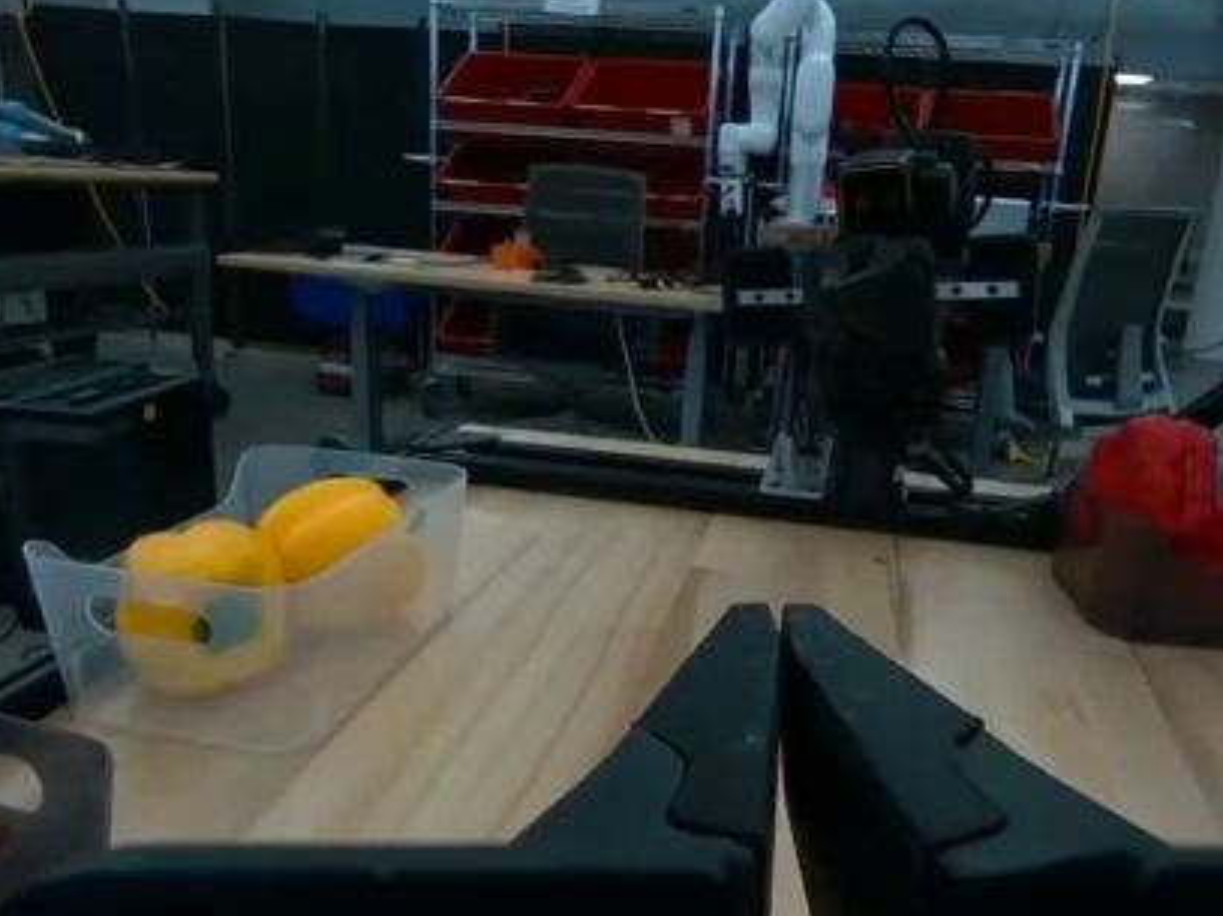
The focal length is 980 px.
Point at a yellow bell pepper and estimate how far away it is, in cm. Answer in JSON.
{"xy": [202, 644], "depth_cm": 42.5}
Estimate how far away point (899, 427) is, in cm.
74.7
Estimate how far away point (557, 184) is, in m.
3.472
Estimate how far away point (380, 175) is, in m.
3.961
